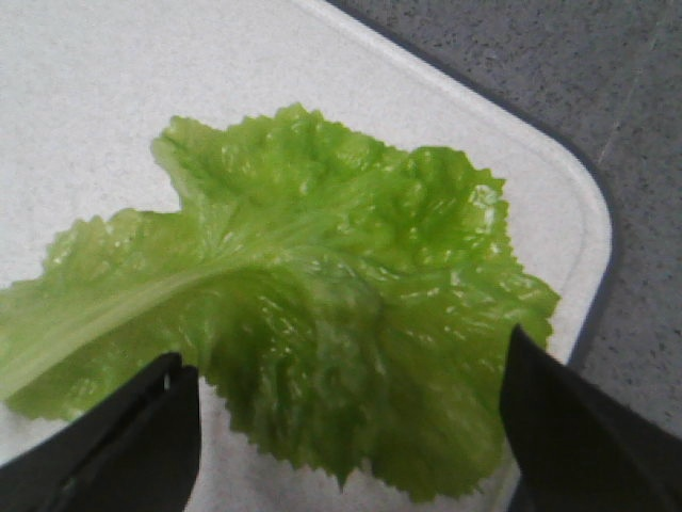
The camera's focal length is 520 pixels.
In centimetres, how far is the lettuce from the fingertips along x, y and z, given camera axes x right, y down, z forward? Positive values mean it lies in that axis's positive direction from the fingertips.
(-0.4, -2.4, 2.3)

